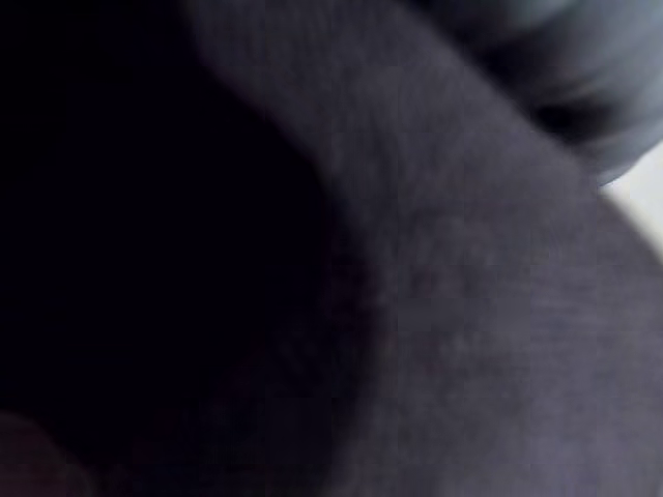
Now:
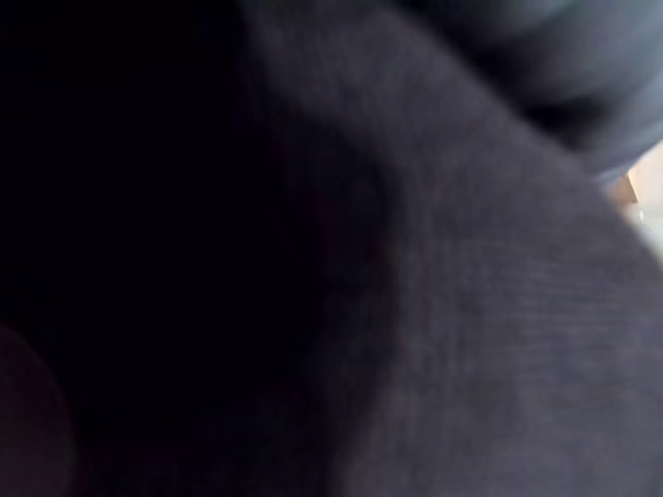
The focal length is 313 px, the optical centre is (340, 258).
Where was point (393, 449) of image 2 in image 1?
on the gripper
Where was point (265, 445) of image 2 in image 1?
on the gripper
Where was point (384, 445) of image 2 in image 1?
on the gripper
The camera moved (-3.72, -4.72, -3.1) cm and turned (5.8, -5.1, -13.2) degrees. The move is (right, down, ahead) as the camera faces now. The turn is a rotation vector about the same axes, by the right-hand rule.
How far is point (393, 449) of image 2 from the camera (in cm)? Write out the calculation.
In image 1: it moves with the camera, so can't triangulate
Depth by eye ≈ 3.9 cm
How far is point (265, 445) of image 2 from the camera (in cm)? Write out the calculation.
In image 1: it moves with the camera, so can't triangulate
Depth by eye ≈ 3.9 cm
